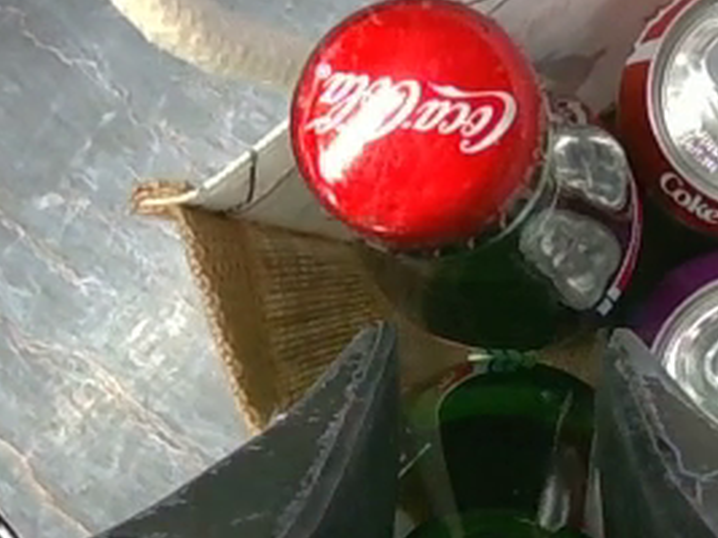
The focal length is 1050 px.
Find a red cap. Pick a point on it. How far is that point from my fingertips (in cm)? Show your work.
Where the fingertips would meet: at (500, 364), depth ≈ 14.9 cm
Red cap: at (415, 100), depth ≈ 10.8 cm
Ahead = object depth − fingertip depth = 10.8 − 14.9 = -4.1 cm
Right of the fingertips ≈ -0.8 cm
Down from the fingertips ≈ -3.2 cm
Straight-line distance = √(ahead² + right² + down²) = √((-4.1)² + (-0.8)² + (-3.2)²) = 5.3 cm
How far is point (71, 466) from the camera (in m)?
0.360
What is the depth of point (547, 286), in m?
0.179
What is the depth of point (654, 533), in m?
0.087
